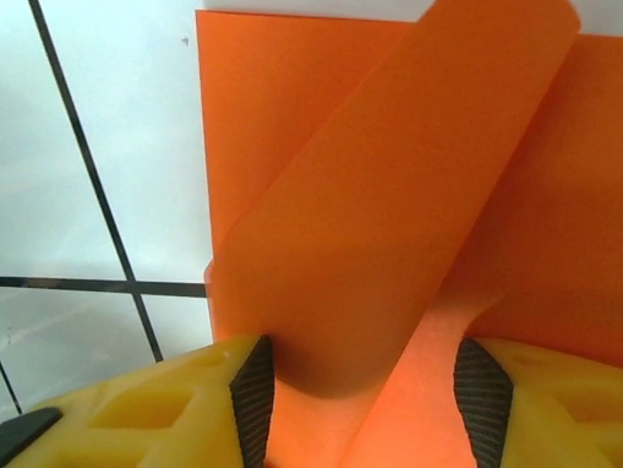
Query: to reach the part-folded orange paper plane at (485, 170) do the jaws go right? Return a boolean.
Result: True
